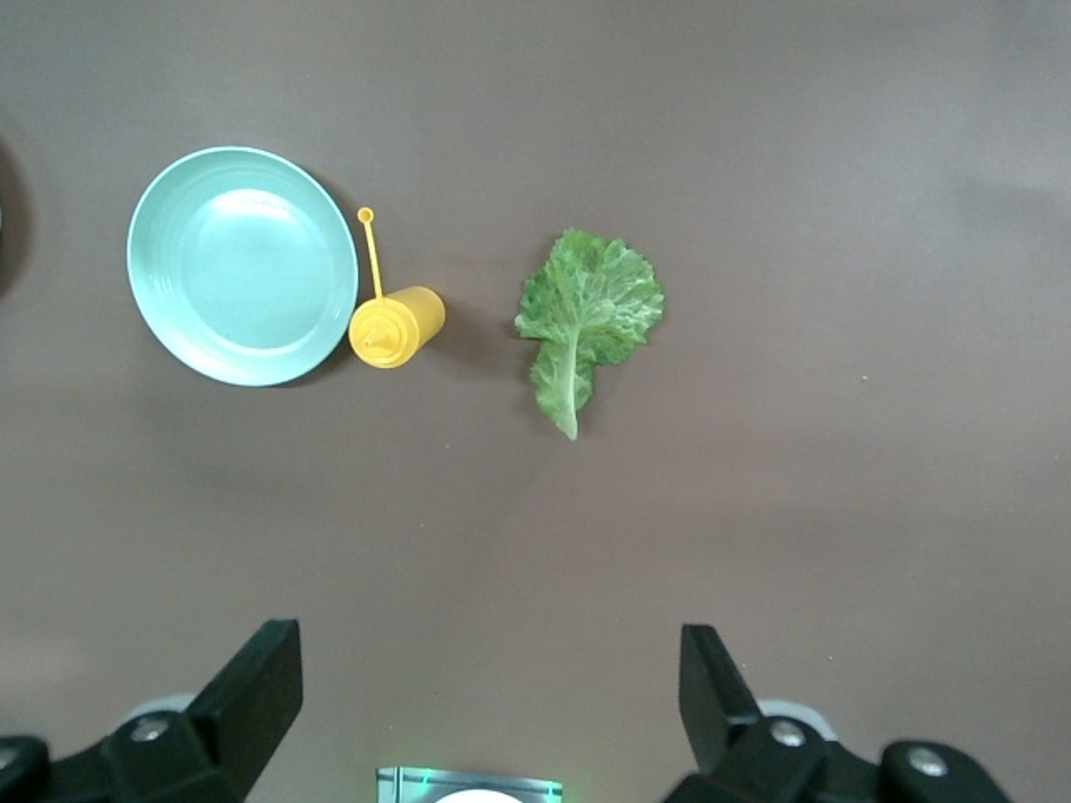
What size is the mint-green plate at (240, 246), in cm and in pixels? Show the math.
Real size ≈ 19.8 cm
Edges: (242, 148), (242, 383)
Apparent size = 383 − 148 = 235 px
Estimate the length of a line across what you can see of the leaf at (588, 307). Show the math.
Real size ≈ 14.1 cm
Edges: (533, 384), (630, 250)
Apparent size = √((630 − 533)² + (384 − 250)²) = 165 px
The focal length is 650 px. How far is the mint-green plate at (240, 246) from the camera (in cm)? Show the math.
Depth = focal length × real size ÷ apparent size = 650 × 19.8 ÷ 235 = 54.8 cm
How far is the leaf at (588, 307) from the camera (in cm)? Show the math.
Depth = focal length × real size ÷ apparent size = 650 × 14.1 ÷ 165 = 55.5 cm
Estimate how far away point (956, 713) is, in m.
0.645
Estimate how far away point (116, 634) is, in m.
0.657
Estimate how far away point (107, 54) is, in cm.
53.4
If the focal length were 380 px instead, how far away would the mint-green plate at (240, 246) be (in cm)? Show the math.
Depth = focal length × real size ÷ apparent size = 380 × 19.8 ÷ 235 = 32.0 cm
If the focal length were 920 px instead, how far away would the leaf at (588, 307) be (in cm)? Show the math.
Depth = focal length × real size ÷ apparent size = 920 × 14.1 ÷ 165 = 78.6 cm
